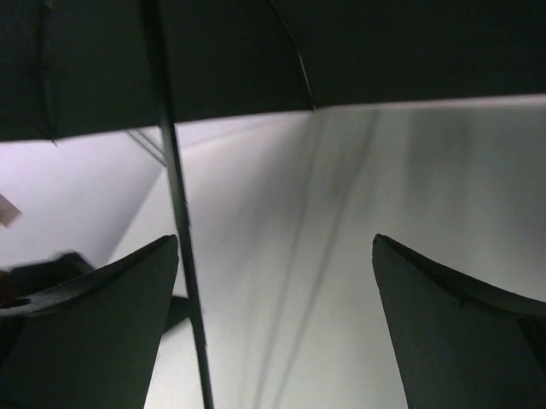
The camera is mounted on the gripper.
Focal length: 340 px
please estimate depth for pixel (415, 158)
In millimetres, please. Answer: Approx. 422 millimetres
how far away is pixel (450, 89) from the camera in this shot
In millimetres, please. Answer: Approx. 448 millimetres
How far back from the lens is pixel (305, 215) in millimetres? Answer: Approx. 472 millimetres
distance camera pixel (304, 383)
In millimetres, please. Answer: Approx. 330 millimetres
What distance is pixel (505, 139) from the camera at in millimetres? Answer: Approx. 369 millimetres
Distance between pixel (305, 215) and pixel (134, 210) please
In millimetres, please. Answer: Approx. 525 millimetres
